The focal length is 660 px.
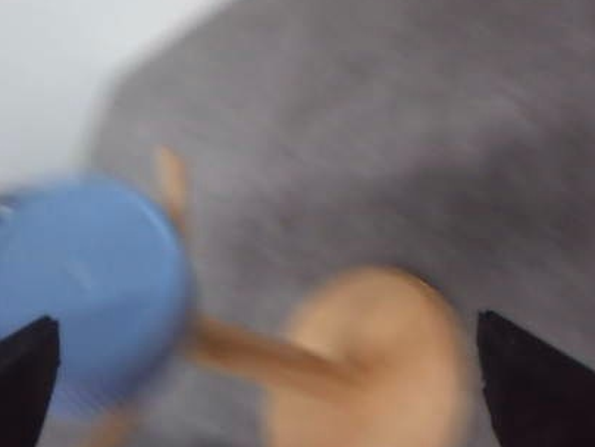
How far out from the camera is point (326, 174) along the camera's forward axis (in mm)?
526

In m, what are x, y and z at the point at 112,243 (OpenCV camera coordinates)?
(-0.053, 0.006, 0.190)

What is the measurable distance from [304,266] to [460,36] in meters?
0.201

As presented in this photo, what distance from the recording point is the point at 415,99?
47.7cm

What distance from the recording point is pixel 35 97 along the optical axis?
1.010m

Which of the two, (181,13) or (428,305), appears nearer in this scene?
(428,305)

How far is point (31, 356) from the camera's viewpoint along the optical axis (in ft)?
0.357

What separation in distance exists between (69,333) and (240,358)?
0.548ft

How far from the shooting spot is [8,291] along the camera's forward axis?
0.612 feet

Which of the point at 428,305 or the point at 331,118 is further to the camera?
the point at 331,118

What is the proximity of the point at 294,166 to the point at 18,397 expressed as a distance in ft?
1.541

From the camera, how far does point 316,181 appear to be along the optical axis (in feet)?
1.750

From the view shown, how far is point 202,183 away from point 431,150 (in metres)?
0.311

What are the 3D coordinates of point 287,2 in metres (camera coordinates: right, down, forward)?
(-0.011, -0.239, 0.704)

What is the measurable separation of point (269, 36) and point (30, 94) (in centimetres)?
48.6

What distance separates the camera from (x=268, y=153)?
612 mm

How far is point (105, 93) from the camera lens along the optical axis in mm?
998

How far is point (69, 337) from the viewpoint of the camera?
17.9cm

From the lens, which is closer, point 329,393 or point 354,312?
point 329,393

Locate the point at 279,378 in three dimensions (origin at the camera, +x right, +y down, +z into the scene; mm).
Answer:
(-10, 82, 359)

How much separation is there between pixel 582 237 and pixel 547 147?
2.38 inches

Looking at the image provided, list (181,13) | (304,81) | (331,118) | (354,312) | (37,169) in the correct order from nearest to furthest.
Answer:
(354,312)
(331,118)
(304,81)
(181,13)
(37,169)

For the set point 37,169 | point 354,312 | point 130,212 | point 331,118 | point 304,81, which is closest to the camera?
point 130,212
